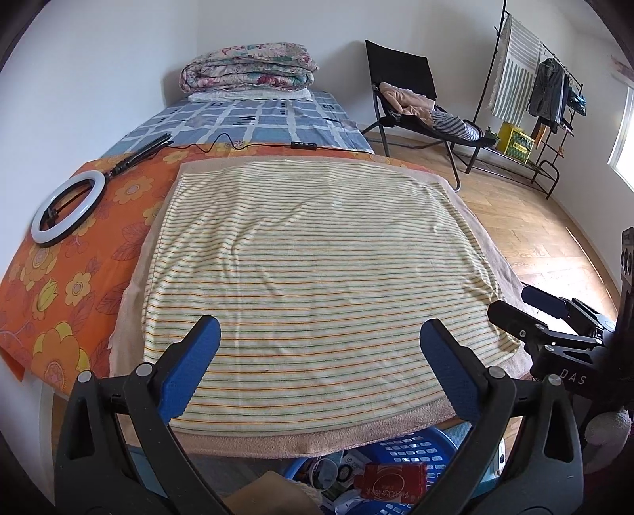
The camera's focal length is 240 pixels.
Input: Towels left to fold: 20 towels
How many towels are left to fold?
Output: There are 20 towels left to fold.
Input: How much distance lies between the spot at 124,255 and the soft striped towel at 313,254, point to point, in centimetres? Return JSON.
Output: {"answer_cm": 29.8}
Input: How much distance separates the camera from the spot at 409,409, in centimetres? Return JSON.
Output: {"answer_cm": 20.3}
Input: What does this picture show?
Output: It shows a room where black robotic grippers with blue pads are positioned in front of a striped cloth laid out flat, with a bed, a chair and a clothes rack in the background.
Input: What's the range from the camera to the soft striped towel at 313,254, in centimetres? Return JSON.
Output: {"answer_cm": 33.0}
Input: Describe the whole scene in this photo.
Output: A striped cloth is spread flat on a pinkish cloth in front of black gripper arms with blue pads, with an orange floral fabric and a ring light to the left. Behind it are a blue patterned bed with folded bedding, a black folding chair with clothes on it and a rack with hanging clothes. A blue basket holding assorted items sits below the near edge of the cloth.
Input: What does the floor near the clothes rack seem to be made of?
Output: Wood or wood-look laminate
